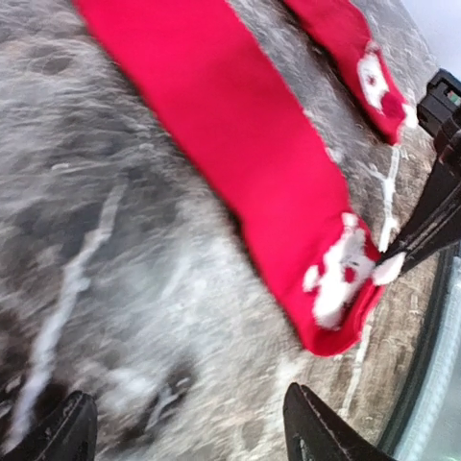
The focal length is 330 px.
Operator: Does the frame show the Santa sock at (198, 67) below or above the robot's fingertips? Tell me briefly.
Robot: The Santa sock at (198, 67) appears above the robot's fingertips in the frame.
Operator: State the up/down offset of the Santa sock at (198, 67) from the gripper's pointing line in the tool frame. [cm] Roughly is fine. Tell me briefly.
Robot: About 10 cm up.
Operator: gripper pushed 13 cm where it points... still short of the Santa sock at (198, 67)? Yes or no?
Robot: no
